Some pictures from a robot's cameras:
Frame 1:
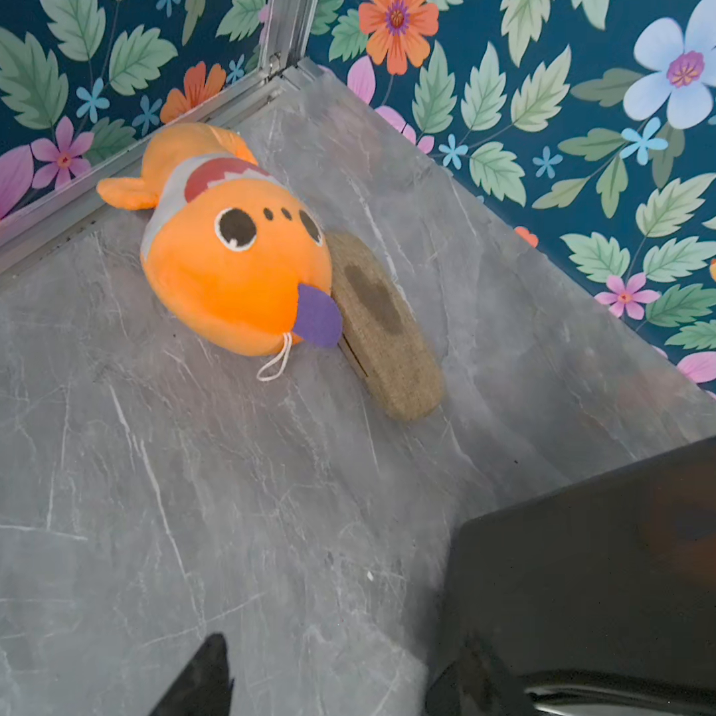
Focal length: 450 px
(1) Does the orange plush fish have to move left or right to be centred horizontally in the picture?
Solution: Right.
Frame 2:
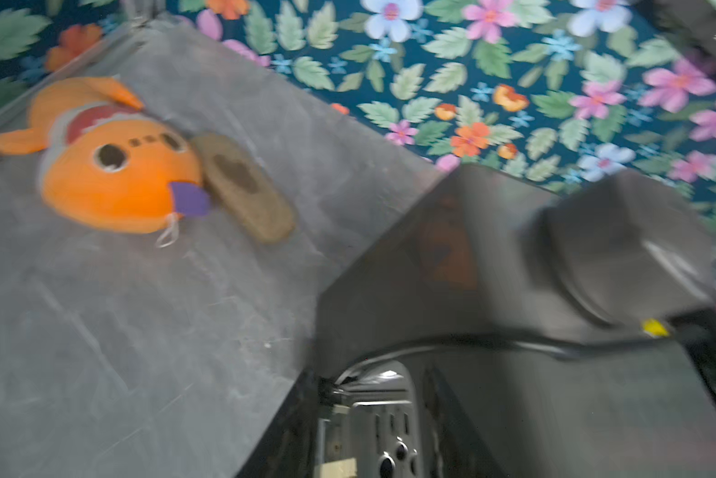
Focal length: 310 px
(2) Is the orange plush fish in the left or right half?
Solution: Left.
